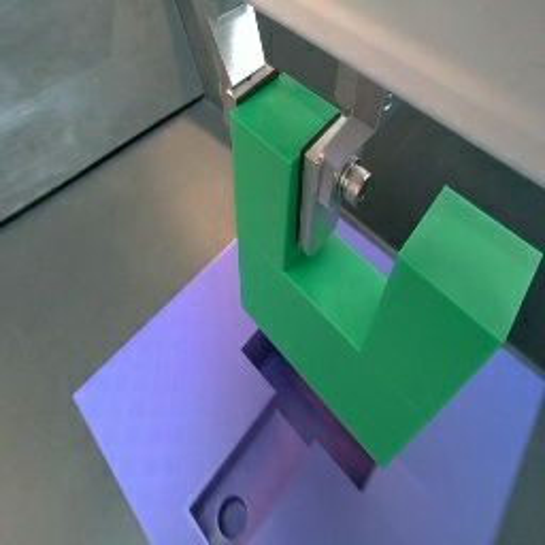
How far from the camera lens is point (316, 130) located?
119 millimetres

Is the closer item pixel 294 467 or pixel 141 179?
pixel 294 467

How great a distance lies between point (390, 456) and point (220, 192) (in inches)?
11.62

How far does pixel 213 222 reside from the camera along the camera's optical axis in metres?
0.371

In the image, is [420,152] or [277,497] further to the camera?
[420,152]

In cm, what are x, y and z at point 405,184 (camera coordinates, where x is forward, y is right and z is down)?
(33.6, 14.2, -6.7)

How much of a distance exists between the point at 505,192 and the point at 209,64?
367mm

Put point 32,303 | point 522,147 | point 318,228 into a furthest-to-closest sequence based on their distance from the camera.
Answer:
1. point 32,303
2. point 318,228
3. point 522,147

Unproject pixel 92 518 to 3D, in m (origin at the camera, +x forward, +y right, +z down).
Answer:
(0.235, -0.124, 0.132)

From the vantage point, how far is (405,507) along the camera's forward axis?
0.623 ft

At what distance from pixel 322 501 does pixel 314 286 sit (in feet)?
0.348

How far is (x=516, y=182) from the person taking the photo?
0.262 metres

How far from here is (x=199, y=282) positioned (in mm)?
267

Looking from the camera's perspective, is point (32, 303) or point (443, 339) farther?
point (32, 303)

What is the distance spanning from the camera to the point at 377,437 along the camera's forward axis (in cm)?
15.8

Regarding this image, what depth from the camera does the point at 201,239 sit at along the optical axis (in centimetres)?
35.9

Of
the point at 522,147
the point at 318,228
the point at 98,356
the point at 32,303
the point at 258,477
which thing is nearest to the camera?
the point at 522,147

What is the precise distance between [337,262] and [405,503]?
4.75 inches

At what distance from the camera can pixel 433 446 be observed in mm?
206

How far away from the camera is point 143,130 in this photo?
1.462 ft

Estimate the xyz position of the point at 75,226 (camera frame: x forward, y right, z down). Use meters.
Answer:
(0.370, -0.214, -0.038)

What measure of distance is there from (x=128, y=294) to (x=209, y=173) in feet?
0.500

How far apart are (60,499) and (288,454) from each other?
0.169 metres
